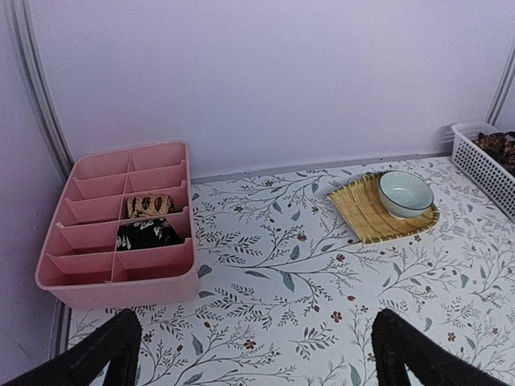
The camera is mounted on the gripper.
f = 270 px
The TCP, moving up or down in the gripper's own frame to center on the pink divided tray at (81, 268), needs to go 17 cm down.
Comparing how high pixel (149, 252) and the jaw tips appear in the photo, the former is higher.
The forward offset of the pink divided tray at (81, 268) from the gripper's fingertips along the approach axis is 20 cm.
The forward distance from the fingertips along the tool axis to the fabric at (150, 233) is 24 cm.
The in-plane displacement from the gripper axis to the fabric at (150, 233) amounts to 15 cm left and 12 cm down.
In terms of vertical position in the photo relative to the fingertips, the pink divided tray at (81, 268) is further up.
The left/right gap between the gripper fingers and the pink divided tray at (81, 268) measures 26 cm left.
